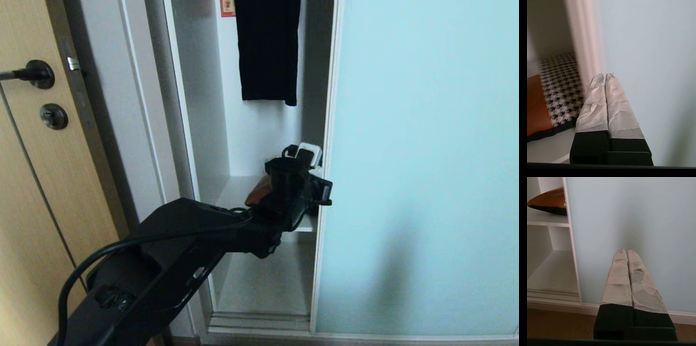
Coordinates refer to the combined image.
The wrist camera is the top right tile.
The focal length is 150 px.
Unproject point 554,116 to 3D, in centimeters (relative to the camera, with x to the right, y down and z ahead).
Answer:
(-16.0, 9.1, 41.2)

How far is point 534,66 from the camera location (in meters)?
0.661

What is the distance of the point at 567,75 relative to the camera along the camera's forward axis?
55.2cm

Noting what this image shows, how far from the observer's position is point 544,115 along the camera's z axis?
41.2cm

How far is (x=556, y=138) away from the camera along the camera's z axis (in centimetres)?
45.4

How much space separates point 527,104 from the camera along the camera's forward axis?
1.453 ft

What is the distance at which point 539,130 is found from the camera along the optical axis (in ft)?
1.298

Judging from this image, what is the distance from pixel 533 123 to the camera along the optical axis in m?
0.396

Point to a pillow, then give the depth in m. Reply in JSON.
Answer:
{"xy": [532, 110], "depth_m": 0.420}

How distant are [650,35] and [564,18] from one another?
52.7 centimetres

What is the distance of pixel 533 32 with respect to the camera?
621 millimetres

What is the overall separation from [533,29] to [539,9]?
0.086 meters

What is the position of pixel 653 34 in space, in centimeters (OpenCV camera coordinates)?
(6.8, -8.4, 26.9)

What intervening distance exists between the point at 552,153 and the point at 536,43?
476 mm
